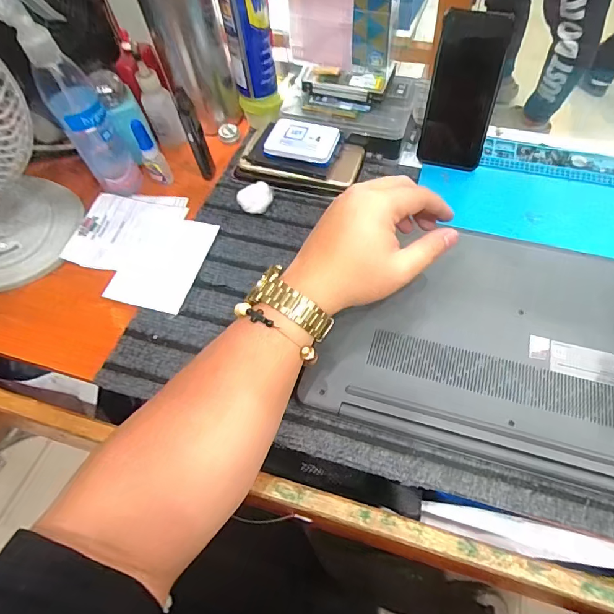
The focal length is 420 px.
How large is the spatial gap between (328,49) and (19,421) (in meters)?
1.191

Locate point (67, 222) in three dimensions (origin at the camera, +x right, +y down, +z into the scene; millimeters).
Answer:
(-267, -97, 499)

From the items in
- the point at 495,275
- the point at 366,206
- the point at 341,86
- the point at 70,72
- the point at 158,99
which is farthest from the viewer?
the point at 158,99

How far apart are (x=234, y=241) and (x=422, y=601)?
78.9 cm

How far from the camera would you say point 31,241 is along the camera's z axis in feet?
1.578

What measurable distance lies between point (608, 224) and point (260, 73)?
453 millimetres

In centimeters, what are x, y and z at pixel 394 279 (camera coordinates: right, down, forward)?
(7.2, -2.3, 33.2)

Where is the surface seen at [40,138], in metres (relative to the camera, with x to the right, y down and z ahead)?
(-0.339, -0.218, 0.570)

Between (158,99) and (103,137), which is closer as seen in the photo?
(103,137)

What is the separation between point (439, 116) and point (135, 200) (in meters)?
0.379

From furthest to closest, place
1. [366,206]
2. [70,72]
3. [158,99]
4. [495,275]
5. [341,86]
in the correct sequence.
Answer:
1. [158,99]
2. [341,86]
3. [70,72]
4. [495,275]
5. [366,206]

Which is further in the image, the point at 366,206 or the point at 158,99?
the point at 158,99

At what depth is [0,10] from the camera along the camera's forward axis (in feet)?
1.210

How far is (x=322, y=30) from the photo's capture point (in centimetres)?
48.7

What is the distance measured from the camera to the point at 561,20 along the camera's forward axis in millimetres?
1228

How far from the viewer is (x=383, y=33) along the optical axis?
45.7 cm

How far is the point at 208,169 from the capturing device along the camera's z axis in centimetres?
53.9

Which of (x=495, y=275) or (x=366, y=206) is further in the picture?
(x=495, y=275)

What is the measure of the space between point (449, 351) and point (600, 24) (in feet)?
4.780

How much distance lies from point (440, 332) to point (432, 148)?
24.9 cm

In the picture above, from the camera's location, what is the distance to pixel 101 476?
298 millimetres

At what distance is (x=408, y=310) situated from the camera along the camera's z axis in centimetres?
38.8

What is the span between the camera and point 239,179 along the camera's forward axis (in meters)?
0.521
